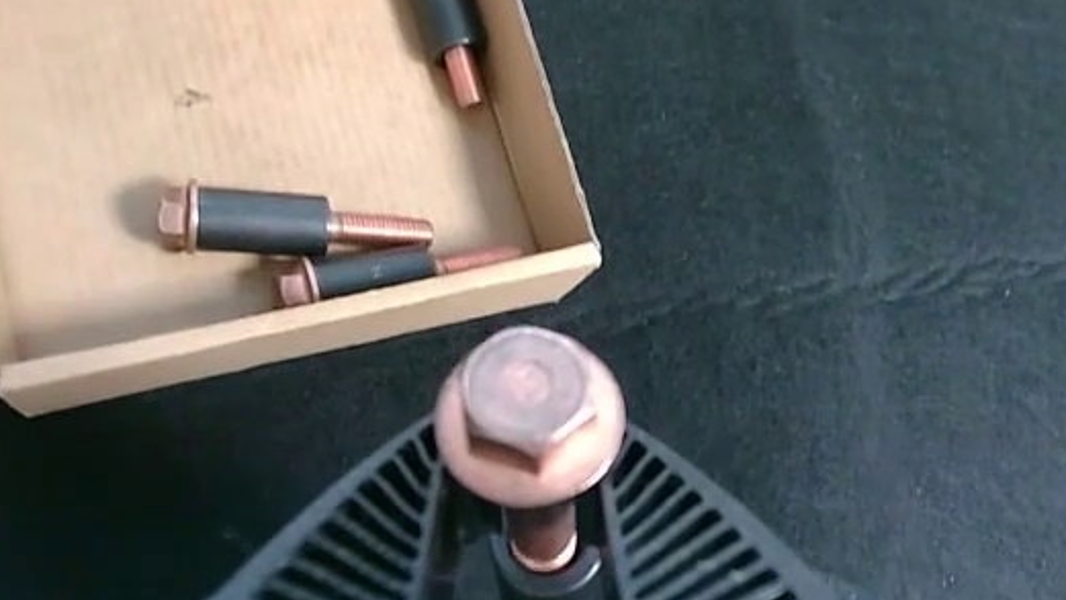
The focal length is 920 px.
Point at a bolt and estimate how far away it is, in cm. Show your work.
Position in the image: (533, 408)
Opposite edges: (473, 493), (616, 384)
Apparent span = √((616 − 473)² + (493 − 384)²) = 180 px
True span ≈ 2.1 cm
Distance = focal length × true span ÷ apparent span = 920 × 2.1 ÷ 180 = 10.7 cm
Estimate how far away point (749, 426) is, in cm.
30.7
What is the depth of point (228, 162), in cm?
28.5
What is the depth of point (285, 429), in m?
0.259
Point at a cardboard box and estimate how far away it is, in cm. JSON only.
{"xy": [246, 46], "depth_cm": 30.3}
